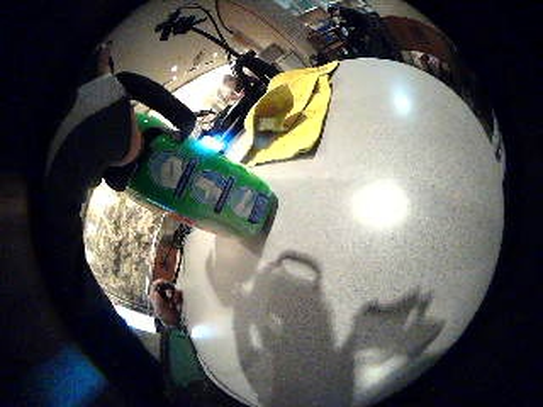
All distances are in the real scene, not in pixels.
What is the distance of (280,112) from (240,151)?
0.140m

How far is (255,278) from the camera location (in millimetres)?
103

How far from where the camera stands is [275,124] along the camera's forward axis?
155mm

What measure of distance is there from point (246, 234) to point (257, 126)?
138mm

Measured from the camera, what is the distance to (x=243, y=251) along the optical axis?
12.9 centimetres

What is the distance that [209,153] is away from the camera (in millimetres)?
82

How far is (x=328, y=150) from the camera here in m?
0.104

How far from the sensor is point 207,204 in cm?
8.0

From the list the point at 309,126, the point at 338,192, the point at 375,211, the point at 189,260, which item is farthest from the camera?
the point at 189,260

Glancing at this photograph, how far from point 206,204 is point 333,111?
15.3cm

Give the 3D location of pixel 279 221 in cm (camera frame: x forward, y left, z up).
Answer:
(11.3, -0.3, -2.2)

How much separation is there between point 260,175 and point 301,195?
79mm

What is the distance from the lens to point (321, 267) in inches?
2.78

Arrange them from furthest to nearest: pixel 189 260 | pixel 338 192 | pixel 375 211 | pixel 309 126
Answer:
pixel 189 260, pixel 309 126, pixel 338 192, pixel 375 211

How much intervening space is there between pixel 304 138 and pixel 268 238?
0.105 metres

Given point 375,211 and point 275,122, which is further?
point 275,122

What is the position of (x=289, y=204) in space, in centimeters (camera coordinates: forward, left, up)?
(11.2, -1.2, -0.7)

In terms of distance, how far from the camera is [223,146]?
1.225 feet

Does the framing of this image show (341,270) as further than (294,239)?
No

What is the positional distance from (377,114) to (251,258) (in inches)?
6.94

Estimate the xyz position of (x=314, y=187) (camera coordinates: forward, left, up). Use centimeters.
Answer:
(10.0, -3.1, 0.7)

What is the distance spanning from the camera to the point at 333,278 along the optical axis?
2.45 inches

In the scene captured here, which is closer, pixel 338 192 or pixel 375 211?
pixel 375 211
